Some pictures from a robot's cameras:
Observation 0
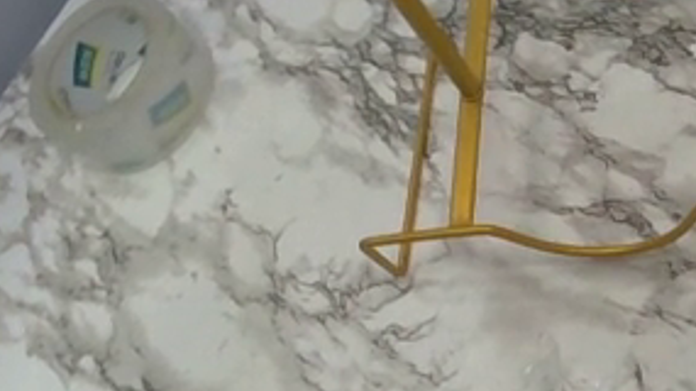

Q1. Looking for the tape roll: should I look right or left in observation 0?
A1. left

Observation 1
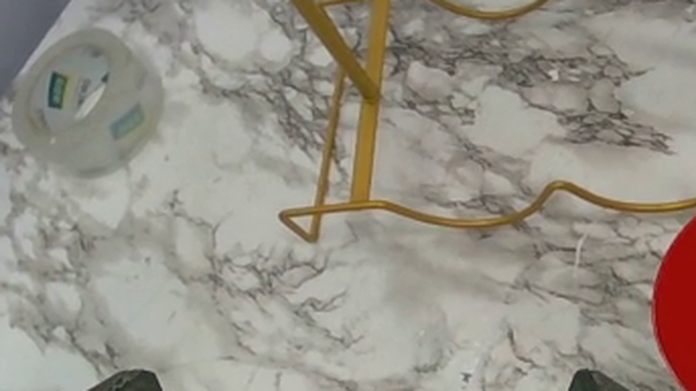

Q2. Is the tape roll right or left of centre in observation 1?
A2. left

